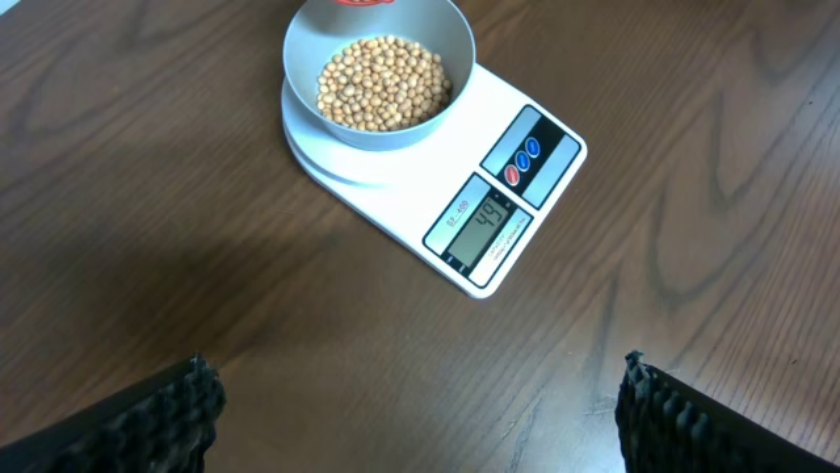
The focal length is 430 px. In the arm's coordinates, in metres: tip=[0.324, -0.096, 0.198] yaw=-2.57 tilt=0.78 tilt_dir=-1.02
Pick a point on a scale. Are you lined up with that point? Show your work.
Scale: pixel (460, 192)
Spot straight below the gripper: (412, 381)
Gap right in the image ≈ 0.033 m
Gap up in the image ≈ 0.130 m
Image right, in the arm's axes = (cos(yaw), sin(yaw)) = (cos(-2.57), sin(-2.57)) = (-0.841, -0.541)
Image up, in the arm's axes = (-sin(yaw), cos(yaw)) = (0.541, -0.841)
Move = gap right · image right + gap up · image up = 0.033 · (-0.841, -0.541) + 0.130 · (0.541, -0.841) = (0.043, -0.127) m
New position = tip + move = (0.324, -0.096) + (0.043, -0.127) = (0.367, -0.223) m
Length of the move = √(0.043² + (-0.127)²) = 0.134 m
Lined up (within 0.02 m)? 0.134 ≥ 0.02, so no
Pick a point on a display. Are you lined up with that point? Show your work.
Display: pixel (482, 227)
Spot straight below the gripper: (412, 381)
Gap right in the image ≈ 0.048 m
Gap up in the image ≈ 0.105 m
Image right, in the arm's axes = (cos(yaw), sin(yaw)) = (cos(-2.57), sin(-2.57)) = (-0.841, -0.541)
Image up, in the arm's axes = (-sin(yaw), cos(yaw)) = (0.541, -0.841)
Move = gap right · image right + gap up · image up = 0.048 · (-0.841, -0.541) + 0.105 · (0.541, -0.841) = (0.016, -0.114) m
New position = tip + move = (0.324, -0.096) + (0.016, -0.114) = (0.340, -0.210) m
Length of the move = √(0.016² + (-0.114)²) = 0.115 m
Lined up (within 0.02 m)? 0.115 ≥ 0.02, so no
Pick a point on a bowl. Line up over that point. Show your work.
Bowl: pixel (331, 24)
Spot straight below the gripper: (412, 381)
Gap right in the image ≈ -0.061 m
Gap up in the image ≈ 0.233 m
Image right, in the arm's axes = (cos(yaw), sin(yaw)) = (cos(-2.57), sin(-2.57)) = (-0.841, -0.541)
Image up, in the arm's axes = (-sin(yaw), cos(yaw)) = (0.541, -0.841)
Move = gap right · image right + gap up · image up = -0.061 · (-0.841, -0.541) + 0.233 · (0.541, -0.841) = (0.177, -0.163) m
New position = tip + move = (0.324, -0.096) + (0.177, -0.163) = (0.501, -0.259) m
Length of the move = √(0.177² + (-0.163)²) = 0.241 m
Lined up before the move (within 0.02 m)? 0.241 ≥ 0.02, so no
